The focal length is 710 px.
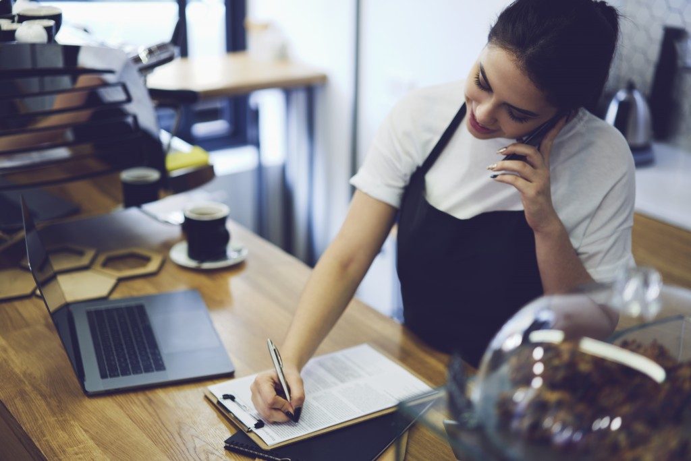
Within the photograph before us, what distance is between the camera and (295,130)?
10.4ft

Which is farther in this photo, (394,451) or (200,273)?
(200,273)

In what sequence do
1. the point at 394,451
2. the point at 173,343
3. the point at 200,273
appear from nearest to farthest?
the point at 394,451
the point at 173,343
the point at 200,273

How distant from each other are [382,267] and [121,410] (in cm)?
198

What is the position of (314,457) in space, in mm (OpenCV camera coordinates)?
(-42, 308, 955)

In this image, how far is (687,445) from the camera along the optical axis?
0.61 metres

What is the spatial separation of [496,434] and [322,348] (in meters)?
0.67

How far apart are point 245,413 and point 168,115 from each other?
2.41m

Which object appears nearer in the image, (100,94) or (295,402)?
(295,402)

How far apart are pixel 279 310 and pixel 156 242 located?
422 millimetres

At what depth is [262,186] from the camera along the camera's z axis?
10.5ft

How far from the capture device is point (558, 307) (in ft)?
2.23

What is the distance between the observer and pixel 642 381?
0.65 m

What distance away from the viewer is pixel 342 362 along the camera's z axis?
1.19 meters

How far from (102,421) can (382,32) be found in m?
2.04

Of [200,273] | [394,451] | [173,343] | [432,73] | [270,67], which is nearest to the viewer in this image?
[394,451]

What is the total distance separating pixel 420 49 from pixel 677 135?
92 centimetres

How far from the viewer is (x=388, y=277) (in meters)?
2.96

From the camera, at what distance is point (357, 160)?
117 inches

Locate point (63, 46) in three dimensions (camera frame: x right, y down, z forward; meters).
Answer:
(-0.54, -0.35, 1.36)

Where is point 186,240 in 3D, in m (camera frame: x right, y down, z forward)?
(-0.36, 0.02, 1.60)

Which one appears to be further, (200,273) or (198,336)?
(200,273)

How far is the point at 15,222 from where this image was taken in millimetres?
1401
